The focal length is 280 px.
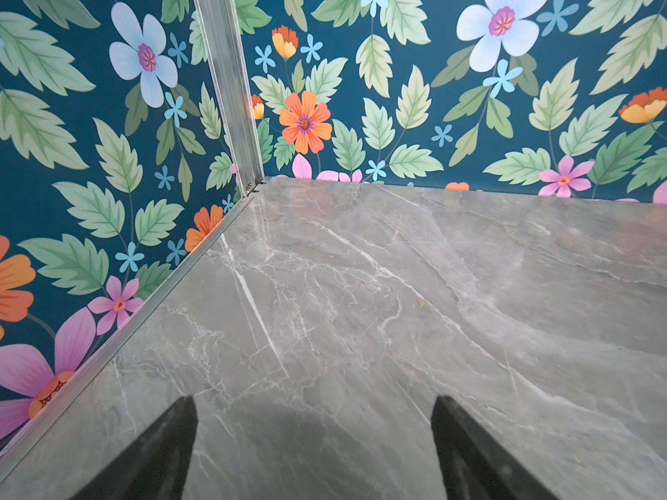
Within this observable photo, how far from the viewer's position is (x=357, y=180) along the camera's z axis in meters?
0.481

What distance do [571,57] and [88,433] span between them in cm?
56.7

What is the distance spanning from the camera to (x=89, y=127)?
0.257 meters

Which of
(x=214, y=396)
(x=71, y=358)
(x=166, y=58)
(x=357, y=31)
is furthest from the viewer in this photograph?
(x=357, y=31)

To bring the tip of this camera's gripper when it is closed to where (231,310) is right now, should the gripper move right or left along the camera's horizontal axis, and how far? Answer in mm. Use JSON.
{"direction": "left", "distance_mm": 88}

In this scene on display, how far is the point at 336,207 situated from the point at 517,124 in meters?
0.260

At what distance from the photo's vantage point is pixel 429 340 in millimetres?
226

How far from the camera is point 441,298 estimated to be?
258 mm

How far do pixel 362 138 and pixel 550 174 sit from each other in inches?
10.53

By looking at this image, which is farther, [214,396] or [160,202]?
[160,202]

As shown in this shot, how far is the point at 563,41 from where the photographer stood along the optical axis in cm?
33.4

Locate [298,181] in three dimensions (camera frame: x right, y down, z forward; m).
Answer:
(-0.059, -0.104, 0.452)

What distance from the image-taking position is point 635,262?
0.941 feet

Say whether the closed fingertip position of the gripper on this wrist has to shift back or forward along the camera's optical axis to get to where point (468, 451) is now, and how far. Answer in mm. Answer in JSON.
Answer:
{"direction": "back", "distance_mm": 18}

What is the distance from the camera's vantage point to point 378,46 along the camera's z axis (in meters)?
0.372

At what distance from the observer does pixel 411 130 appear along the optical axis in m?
0.419

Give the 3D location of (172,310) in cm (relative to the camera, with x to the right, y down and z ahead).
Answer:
(-15.3, 5.3, 25.5)

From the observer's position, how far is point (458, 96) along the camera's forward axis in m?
0.383

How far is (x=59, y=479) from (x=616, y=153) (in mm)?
620

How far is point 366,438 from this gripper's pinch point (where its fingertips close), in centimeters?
10.3

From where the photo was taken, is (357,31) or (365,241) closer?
(365,241)

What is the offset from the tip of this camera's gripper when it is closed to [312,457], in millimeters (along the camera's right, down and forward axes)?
(-6, 65, 72)

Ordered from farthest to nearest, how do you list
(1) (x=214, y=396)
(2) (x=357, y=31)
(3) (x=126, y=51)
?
(2) (x=357, y=31), (3) (x=126, y=51), (1) (x=214, y=396)

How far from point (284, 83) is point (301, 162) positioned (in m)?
0.115

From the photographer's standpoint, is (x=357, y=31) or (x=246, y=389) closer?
(x=246, y=389)

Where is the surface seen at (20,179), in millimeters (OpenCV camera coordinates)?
(-255, -54, 211)

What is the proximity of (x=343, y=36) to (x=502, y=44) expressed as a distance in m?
0.193
